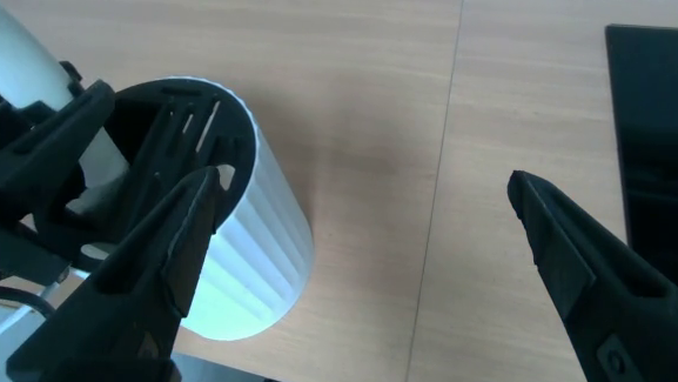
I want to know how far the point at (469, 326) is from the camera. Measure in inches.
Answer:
roughly 15.1 in
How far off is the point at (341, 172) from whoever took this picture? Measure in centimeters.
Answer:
roughly 48.5 cm
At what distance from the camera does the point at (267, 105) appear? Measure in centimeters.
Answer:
roughly 55.2 cm
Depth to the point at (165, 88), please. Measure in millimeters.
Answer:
roughly 295 mm
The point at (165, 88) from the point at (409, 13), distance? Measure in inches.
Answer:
roughly 17.8 in
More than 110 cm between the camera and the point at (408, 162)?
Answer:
nope
